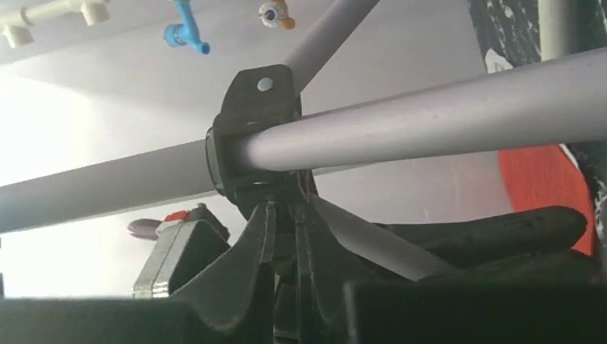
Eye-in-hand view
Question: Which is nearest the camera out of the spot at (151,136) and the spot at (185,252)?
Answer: the spot at (185,252)

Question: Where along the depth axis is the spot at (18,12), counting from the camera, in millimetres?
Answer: 848 millimeters

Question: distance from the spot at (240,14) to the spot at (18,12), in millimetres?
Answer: 389 millimeters

